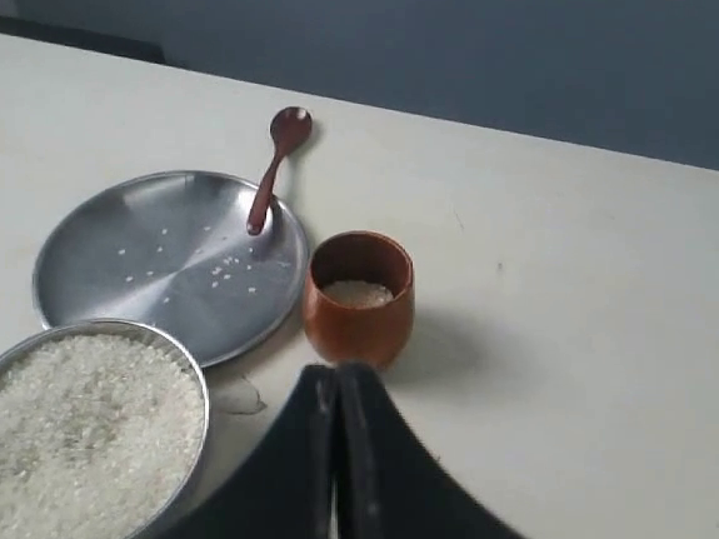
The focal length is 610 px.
### Say how far the plate located at <96, 270> is from the cup located at <358, 318>. No need to be exact.
roughly 22 cm

### the cup located at <358, 318> or the plate located at <96, 270> nearer to camera
the cup

### How far does point <513, 462> sit from point <63, 434>? No need to be exact.
roughly 26 cm

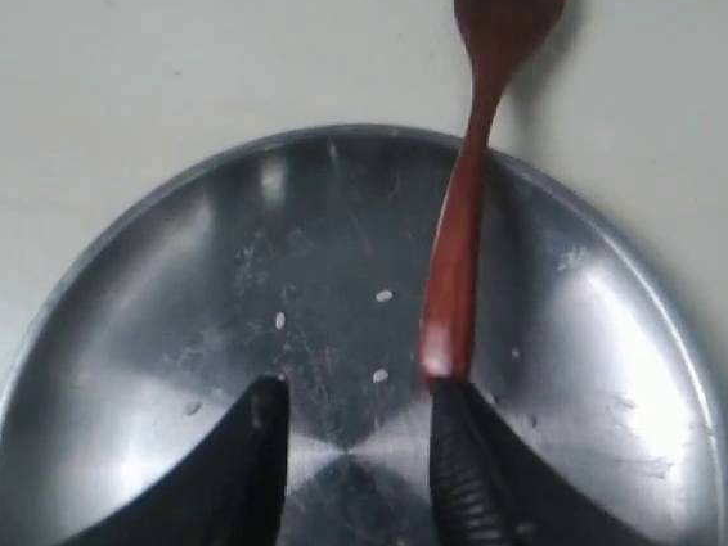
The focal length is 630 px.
### Say how far the flat steel plate located at <151, 356> is from point <355, 278>. No need to be exact.
roughly 7 cm

### How far does point <295, 339> sit from point <135, 125>? No need to be exact.
roughly 11 cm

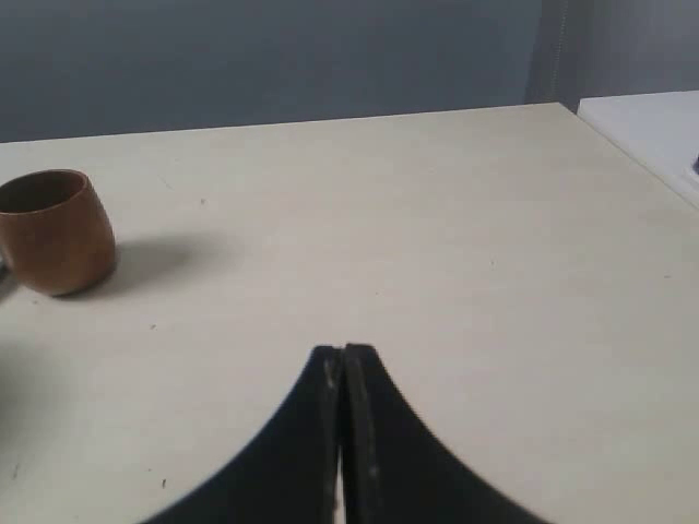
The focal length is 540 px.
### Say how far point <366, 115> is from the cup located at <52, 233>. No need to be exact.
roughly 64 cm

### How far does point <632, 396> sit from point <306, 469>? No need to be exact.
roughly 31 cm

